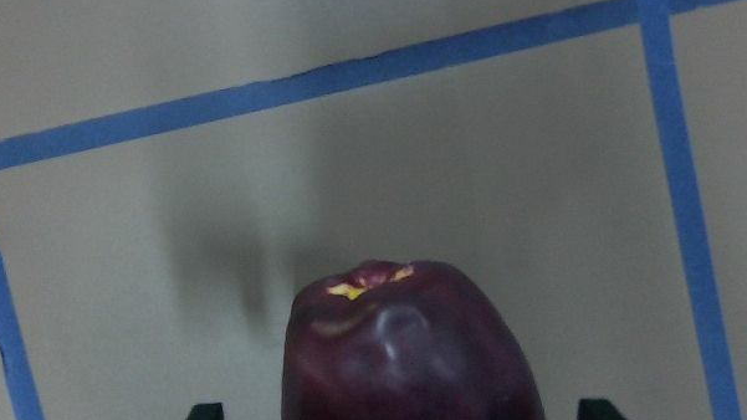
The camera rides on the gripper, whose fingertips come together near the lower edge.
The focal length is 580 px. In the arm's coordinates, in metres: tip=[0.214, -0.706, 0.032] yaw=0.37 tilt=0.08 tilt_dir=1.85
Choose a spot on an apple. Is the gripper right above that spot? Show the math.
Apple: at (414, 393)
Spot straight below the gripper: (397, 413)
Offset right in the image ≈ 0.005 m
Offset up in the image ≈ 0.009 m
Image right, in the arm's axes = (cos(yaw), sin(yaw)) = (cos(0.37), sin(0.37)) = (0.932, 0.362)
Image up, in the arm's axes = (-sin(yaw), cos(yaw)) = (-0.362, 0.932)
Move = offset right * image right + offset up * image up = 0.005 * (0.932, 0.362) + 0.009 * (-0.362, 0.932) = (0.001, 0.010) m
Goal = tip + move = (0.214, -0.706) + (0.001, 0.010) = (0.215, -0.696) m
Length of the move = sqrt(0.001^2 + 0.010^2) = 0.010 m
Lined up (within 0.02 m)? 0.010 < 0.02, so yes
